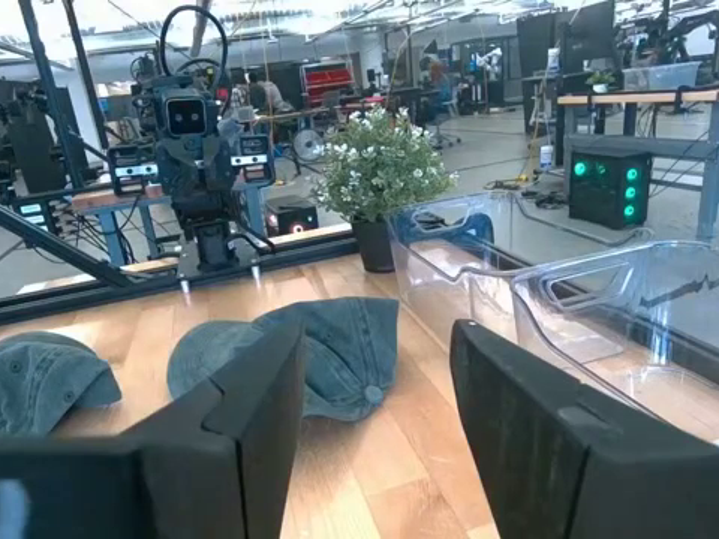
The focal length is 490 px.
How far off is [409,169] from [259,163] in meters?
0.188

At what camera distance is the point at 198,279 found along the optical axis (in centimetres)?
71.3

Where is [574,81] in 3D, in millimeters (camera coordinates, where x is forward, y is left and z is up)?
(3356, -1446, 1270)

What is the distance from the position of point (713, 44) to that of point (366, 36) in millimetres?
2550

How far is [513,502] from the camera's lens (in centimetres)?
8.1

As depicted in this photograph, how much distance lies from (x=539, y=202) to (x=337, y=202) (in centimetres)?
341.1

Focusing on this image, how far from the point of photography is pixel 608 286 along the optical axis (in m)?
0.405

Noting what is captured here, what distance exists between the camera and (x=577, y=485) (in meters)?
0.064

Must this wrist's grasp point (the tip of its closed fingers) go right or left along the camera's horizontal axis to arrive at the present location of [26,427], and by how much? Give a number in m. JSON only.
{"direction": "left", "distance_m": 0.282}

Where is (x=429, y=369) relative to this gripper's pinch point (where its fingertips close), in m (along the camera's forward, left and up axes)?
(0.342, -0.059, -0.073)

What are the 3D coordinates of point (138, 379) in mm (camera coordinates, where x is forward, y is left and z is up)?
(487, 226, -112)

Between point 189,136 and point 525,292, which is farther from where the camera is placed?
point 189,136

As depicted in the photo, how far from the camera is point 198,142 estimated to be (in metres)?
0.553

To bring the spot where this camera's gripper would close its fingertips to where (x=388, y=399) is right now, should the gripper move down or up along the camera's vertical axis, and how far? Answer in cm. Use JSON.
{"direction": "down", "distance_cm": 9.1}

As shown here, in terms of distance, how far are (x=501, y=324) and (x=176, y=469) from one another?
367mm

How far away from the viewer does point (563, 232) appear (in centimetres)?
320.3

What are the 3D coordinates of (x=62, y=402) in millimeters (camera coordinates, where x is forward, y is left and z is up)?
(399, 252, -112)

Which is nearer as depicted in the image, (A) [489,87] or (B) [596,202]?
(B) [596,202]

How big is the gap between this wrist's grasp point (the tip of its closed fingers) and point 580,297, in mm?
343

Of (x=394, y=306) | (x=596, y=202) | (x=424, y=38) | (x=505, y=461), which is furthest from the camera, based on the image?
(x=424, y=38)

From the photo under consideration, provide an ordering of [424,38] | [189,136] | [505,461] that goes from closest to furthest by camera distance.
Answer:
1. [505,461]
2. [189,136]
3. [424,38]

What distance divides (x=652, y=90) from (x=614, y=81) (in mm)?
271

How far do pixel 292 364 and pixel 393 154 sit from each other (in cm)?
53.4

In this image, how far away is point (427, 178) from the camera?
2.009 ft

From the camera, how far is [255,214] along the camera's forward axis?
1.962 metres

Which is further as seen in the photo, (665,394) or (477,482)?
(665,394)

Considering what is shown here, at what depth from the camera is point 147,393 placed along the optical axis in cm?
46.1
